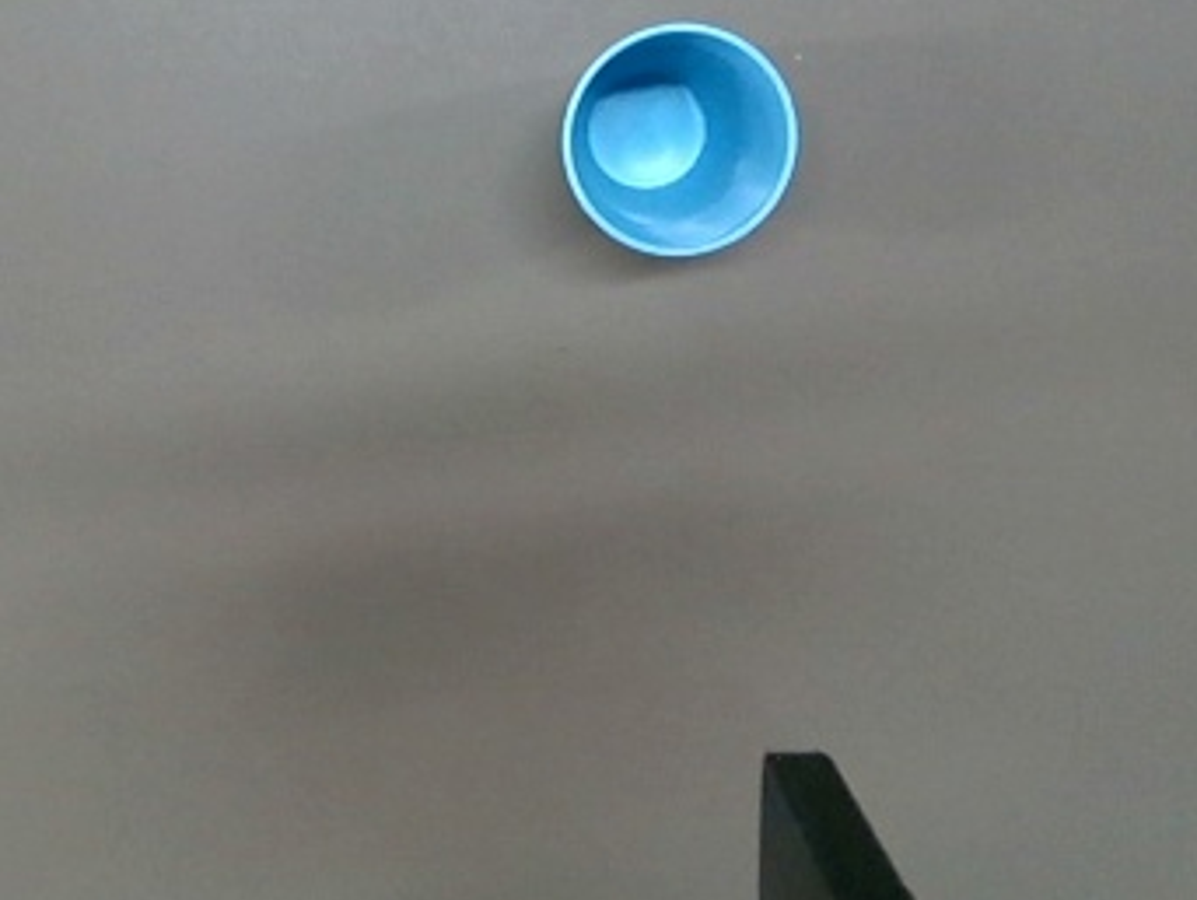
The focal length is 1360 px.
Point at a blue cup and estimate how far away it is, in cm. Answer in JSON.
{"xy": [677, 117], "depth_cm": 56.6}
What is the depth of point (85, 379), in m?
0.587
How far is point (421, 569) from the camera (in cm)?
59.6
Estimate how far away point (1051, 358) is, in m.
0.577
